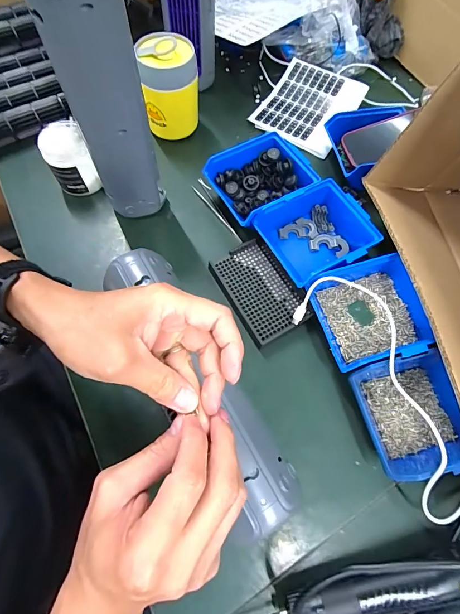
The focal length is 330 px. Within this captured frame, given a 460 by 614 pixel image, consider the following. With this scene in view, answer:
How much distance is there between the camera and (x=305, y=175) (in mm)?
475

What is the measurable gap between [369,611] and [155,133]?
667mm

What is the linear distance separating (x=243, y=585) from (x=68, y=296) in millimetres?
327

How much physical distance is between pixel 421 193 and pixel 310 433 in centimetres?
38.1

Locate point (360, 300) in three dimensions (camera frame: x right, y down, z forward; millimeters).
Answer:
(171, -12, 441)

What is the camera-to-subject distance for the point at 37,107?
53.1cm

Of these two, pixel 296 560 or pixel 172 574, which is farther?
pixel 296 560

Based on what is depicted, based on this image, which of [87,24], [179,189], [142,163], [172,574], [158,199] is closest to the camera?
[172,574]

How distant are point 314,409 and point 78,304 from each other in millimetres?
303

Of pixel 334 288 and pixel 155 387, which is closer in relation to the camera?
pixel 155 387

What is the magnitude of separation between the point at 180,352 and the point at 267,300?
0.683 ft

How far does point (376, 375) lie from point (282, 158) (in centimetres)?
33.0

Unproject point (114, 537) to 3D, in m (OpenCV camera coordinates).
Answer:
(-0.067, 0.131, 0.205)

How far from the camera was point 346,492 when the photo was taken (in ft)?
1.263

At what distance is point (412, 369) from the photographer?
42.6 centimetres

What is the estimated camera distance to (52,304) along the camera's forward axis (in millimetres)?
236

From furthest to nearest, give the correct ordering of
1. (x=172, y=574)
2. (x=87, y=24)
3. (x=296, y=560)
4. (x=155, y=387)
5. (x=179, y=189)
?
1. (x=179, y=189)
2. (x=296, y=560)
3. (x=87, y=24)
4. (x=155, y=387)
5. (x=172, y=574)

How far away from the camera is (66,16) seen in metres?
0.254

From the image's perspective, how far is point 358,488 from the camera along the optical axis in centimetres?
38.6

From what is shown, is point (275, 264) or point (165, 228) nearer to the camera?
point (275, 264)

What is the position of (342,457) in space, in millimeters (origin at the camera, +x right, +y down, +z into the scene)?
(126, 166, 396)

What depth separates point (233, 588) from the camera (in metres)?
0.354

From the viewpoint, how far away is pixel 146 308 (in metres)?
0.231
